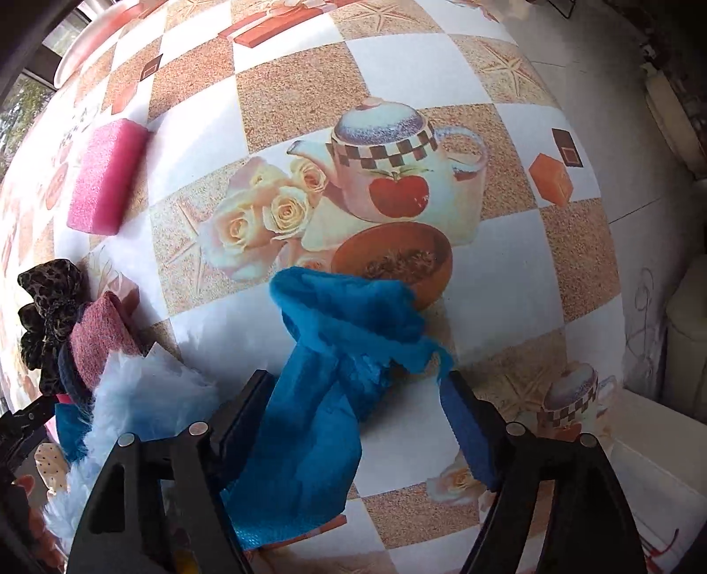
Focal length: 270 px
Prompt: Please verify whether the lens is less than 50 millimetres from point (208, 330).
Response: No

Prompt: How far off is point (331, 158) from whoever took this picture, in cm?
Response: 9.6 centimetres

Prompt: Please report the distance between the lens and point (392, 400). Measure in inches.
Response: 4.0 inches

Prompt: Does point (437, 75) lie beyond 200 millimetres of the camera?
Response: No

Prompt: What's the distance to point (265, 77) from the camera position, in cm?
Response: 9.1 centimetres

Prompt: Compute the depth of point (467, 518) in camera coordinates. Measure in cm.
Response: 10.8 centimetres

